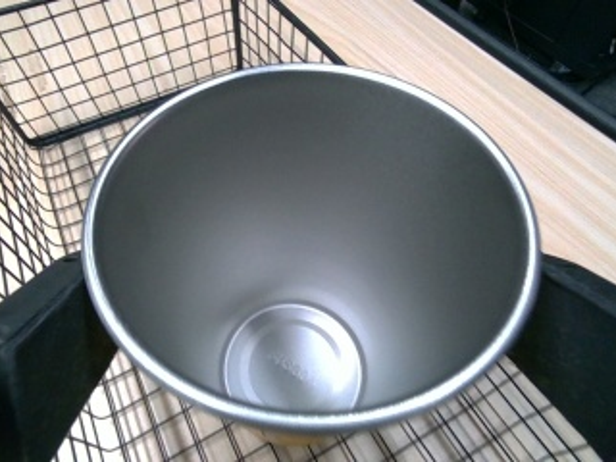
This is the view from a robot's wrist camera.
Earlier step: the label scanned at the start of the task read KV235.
What's the distance from my viewpoint to the empty cup at column 310, row 239 in mm? Tell me briefly.
Answer: Approximately 111 mm.
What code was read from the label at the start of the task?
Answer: The label read KV235.
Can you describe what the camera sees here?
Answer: An empty metal cup with a shiny rim is seen from above, between two dark gripper fingers. Around and beneath it is a wire basket with a grid pattern, resting on a surface with a light wood grain. A dark area is visible in the top right corner.
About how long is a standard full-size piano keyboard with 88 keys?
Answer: A standard 88-key piano keyboard is about 122 cm long.
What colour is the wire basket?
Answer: Black
